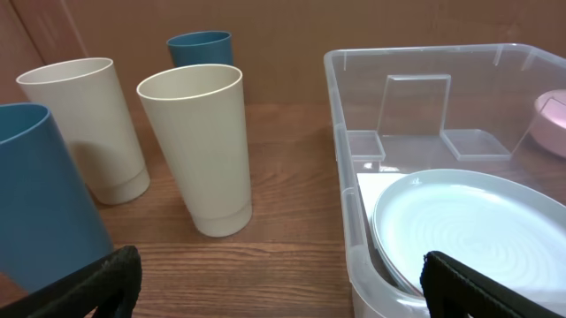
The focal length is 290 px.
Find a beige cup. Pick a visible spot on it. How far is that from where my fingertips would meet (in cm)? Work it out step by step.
Where the fingertips would meet: pixel (281, 261), depth ≈ 9.5 cm
Beige cup: pixel (203, 101), depth ≈ 21.8 cm
Ahead = object depth - fingertip depth = 21.8 - 9.5 = 12.3 cm
Right of the fingertips ≈ -6.0 cm
Down from the fingertips ≈ -7.8 cm
Distance = √(ahead² + right² + down²) = √(12.3² + (-6.0)² + (-7.8)²) = 15.8 cm
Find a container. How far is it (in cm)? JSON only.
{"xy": [435, 110], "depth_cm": 43.7}
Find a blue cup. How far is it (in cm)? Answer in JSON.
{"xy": [54, 234], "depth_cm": 21.9}
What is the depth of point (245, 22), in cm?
52.6
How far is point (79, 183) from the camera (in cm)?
23.9
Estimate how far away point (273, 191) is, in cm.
37.5
